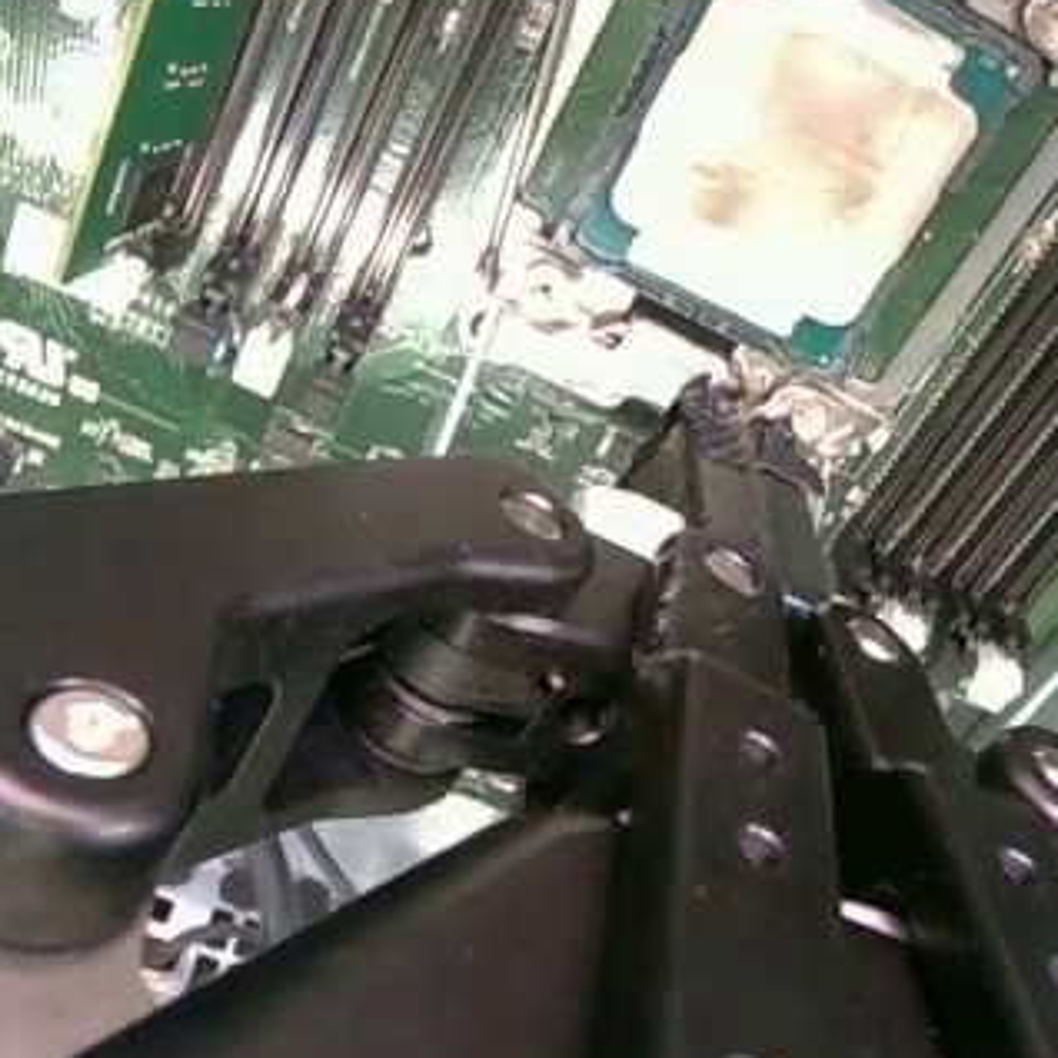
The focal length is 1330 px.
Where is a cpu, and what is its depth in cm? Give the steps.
Pixel: (816, 121)
Edges: (703, 299), (880, 9)
Apparent size = sqrt((880 - 703)**2 + (299 - 9)**2) = 340 px
True size ~ 4.8 cm
Depth = focal length * true size / apparent size = 1330 * 4.8 / 340 = 18.8 cm
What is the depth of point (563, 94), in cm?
19.2
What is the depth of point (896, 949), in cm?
9.0
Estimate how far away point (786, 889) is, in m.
0.079
